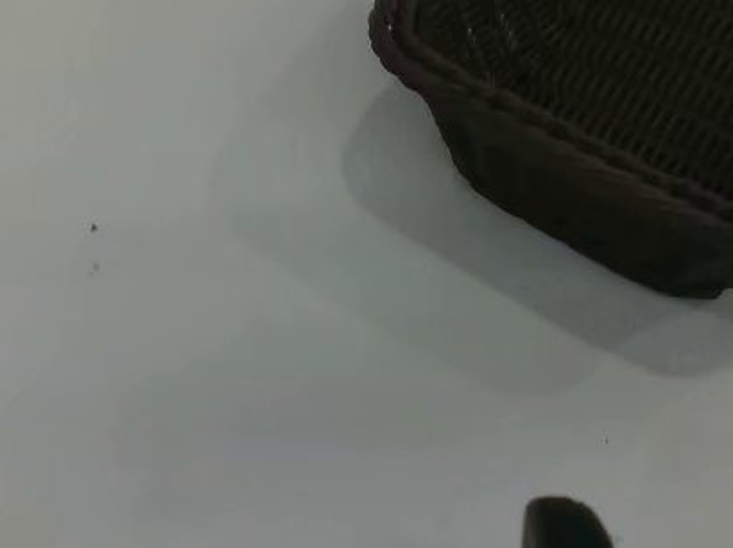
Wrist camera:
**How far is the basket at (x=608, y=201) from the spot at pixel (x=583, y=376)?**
10.2 centimetres.

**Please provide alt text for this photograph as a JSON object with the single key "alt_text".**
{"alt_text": "A dark woven basket, partly out of frame, on a plain pale surface with soft shadows."}

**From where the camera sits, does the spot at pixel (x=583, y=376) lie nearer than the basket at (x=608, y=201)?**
No.

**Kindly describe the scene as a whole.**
A dark brown woven basket occupies the upper right corner and extends beyond the frame. It rests on a smooth, pale surface marked by a few tiny dark specks, and it casts soft, overlapping shadows. A dark, rounded tip, probably part of the gripper, enters at the bottom edge.

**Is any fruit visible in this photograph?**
No, none is visible.

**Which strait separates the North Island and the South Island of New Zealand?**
Cook Strait

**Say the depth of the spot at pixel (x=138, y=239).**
50.7 centimetres.

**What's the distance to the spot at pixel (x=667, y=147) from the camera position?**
51.0 centimetres.

